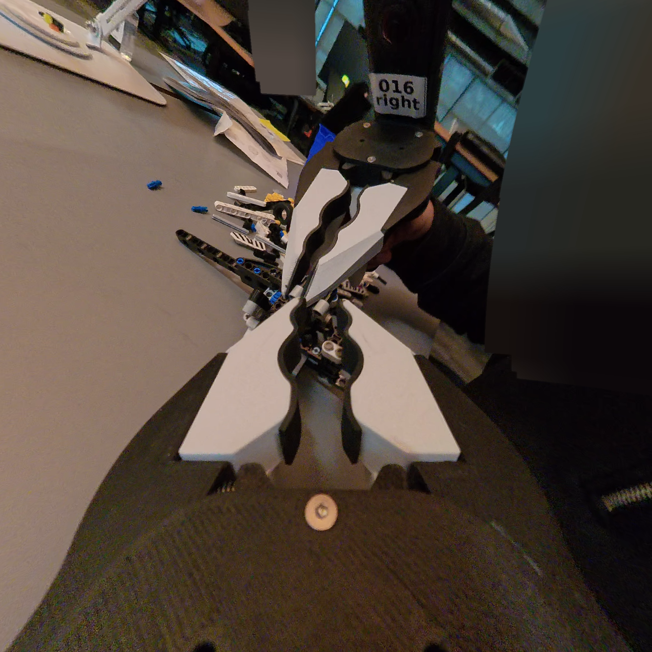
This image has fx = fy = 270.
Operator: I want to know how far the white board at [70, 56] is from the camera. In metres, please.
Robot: 0.318 metres, roughly.
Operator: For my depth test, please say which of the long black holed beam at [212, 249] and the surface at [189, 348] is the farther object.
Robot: The long black holed beam at [212, 249] sits farther back.
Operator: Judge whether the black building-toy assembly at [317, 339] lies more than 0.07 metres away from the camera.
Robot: Yes.
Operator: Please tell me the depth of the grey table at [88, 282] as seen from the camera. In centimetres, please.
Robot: That's 16.1 centimetres.
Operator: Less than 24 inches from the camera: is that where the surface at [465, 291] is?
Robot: Yes.
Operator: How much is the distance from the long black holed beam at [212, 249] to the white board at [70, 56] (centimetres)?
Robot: Around 33.7 centimetres, point to point.
